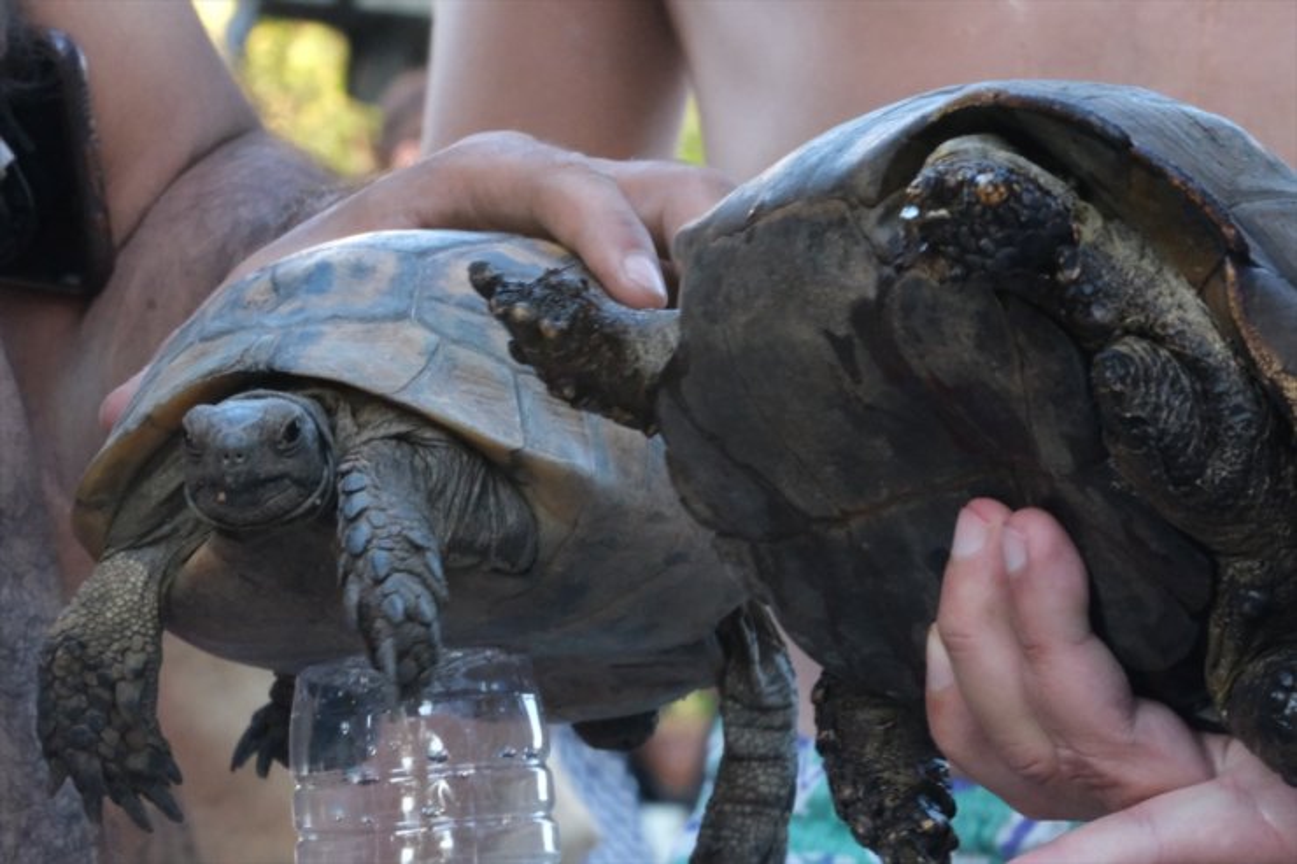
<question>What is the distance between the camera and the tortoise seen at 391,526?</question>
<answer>~753 millimetres</answer>
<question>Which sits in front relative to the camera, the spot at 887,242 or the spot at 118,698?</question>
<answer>the spot at 887,242</answer>
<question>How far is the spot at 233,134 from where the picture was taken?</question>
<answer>~1051 millimetres</answer>
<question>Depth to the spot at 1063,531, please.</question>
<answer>~647 millimetres</answer>
